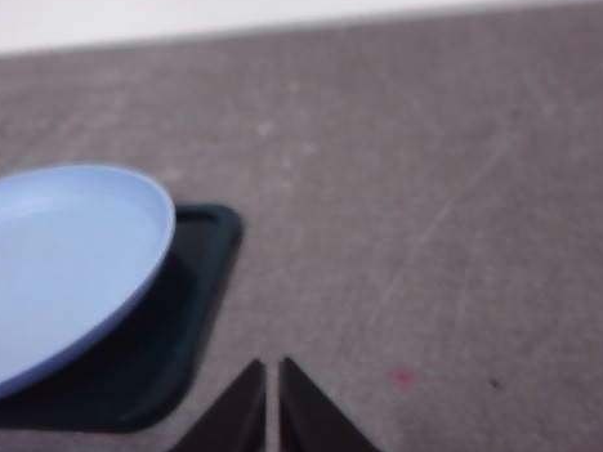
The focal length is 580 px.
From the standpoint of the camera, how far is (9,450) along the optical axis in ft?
0.790

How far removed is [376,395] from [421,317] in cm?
5.1

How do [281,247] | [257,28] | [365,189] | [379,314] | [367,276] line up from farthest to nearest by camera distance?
[257,28] > [365,189] > [281,247] > [367,276] > [379,314]

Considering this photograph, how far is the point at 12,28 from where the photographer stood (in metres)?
0.699

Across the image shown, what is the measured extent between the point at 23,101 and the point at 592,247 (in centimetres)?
52.0

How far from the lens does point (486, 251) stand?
313mm

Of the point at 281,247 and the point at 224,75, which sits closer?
the point at 281,247

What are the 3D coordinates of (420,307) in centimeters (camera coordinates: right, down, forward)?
(5.8, 3.9, 28.5)

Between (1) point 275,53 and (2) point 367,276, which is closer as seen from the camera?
(2) point 367,276

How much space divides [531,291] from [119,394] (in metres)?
0.198

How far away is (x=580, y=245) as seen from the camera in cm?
31.0

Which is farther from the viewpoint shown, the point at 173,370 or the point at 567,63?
the point at 567,63

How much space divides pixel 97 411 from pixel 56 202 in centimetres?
17.4

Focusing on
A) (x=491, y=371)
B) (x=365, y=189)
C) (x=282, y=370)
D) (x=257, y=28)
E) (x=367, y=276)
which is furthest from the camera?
(x=257, y=28)

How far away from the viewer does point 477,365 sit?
10.00 inches

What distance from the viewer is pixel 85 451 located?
9.32 inches

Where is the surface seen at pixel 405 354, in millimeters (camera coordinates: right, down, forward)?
(46, 57, 262)

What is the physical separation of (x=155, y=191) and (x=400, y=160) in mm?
166

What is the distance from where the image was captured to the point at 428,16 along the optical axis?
64.6 cm

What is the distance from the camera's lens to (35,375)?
9.25 inches

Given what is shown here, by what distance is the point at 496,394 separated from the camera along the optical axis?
0.241 metres

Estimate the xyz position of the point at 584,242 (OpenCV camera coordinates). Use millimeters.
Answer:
(146, 9, 311)

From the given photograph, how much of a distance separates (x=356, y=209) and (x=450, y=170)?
70 mm
